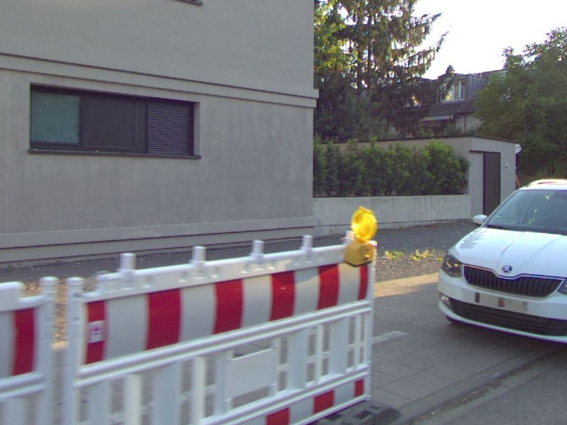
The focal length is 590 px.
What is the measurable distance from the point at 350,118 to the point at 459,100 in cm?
1631

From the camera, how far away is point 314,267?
959 cm

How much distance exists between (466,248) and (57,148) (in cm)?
660

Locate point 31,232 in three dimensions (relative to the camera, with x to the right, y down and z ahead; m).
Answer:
(-3.93, 0.31, 8.95)

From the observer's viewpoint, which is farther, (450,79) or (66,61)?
(450,79)

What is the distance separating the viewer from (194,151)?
1143 cm

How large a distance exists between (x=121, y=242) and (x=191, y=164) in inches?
81.6

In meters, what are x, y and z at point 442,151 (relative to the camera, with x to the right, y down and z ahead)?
(4.75, -1.79, 18.51)

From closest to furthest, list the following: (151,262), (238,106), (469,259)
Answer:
(469,259)
(151,262)
(238,106)

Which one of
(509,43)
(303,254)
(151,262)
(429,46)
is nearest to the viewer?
(151,262)

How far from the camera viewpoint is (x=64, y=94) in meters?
9.52

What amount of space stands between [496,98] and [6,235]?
27.8 m

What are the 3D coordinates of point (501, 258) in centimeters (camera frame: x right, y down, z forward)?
(192, 38, 556)

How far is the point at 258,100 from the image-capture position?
12.4m

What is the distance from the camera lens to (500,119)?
32.6 meters

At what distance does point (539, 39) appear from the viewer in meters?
29.9

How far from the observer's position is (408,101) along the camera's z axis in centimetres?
3735

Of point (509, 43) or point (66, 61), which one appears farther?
point (509, 43)

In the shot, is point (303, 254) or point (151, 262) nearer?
point (151, 262)

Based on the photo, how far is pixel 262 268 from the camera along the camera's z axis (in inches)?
374

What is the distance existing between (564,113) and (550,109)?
0.63 metres

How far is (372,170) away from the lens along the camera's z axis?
53.4 feet

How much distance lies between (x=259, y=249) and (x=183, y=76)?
139 inches
